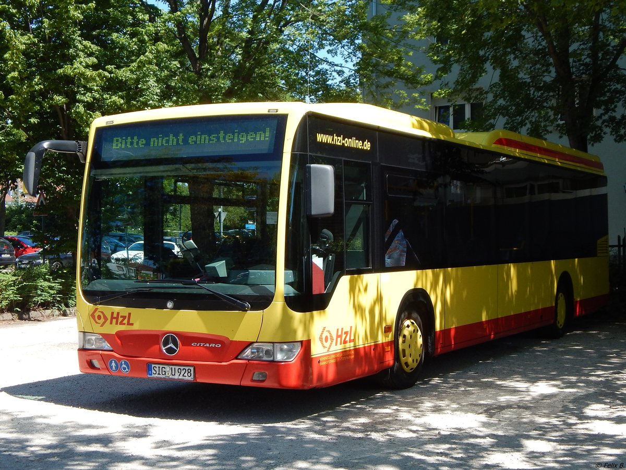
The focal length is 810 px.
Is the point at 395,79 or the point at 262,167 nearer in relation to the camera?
the point at 262,167

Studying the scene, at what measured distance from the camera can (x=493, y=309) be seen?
35.7 feet

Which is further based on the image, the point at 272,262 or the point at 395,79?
the point at 395,79

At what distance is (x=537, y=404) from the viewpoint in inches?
316

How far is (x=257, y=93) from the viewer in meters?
23.0

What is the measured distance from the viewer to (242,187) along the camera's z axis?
717 centimetres

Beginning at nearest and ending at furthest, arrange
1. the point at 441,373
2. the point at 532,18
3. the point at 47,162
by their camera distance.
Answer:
the point at 441,373
the point at 532,18
the point at 47,162

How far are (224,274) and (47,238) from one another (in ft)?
43.2

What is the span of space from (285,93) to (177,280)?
17776 millimetres

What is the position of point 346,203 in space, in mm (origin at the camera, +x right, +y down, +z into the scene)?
(324, -299, 7789)

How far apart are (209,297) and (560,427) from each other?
3258mm

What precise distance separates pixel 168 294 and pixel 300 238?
1.33 meters

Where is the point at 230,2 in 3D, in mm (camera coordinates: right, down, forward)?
(-2435, -6843, 23828)

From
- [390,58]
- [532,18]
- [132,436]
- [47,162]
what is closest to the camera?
[132,436]

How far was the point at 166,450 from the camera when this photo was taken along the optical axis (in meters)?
6.06

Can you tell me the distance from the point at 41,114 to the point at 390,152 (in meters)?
12.2

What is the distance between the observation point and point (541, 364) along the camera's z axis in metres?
10.8

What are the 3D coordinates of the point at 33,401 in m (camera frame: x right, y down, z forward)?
(-2.80, 1.67, 8.11)

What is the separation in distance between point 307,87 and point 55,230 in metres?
9.04

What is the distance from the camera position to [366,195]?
812 centimetres

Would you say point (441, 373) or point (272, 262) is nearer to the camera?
point (272, 262)

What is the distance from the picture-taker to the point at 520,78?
63.0 feet

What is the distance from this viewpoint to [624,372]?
10.0 meters
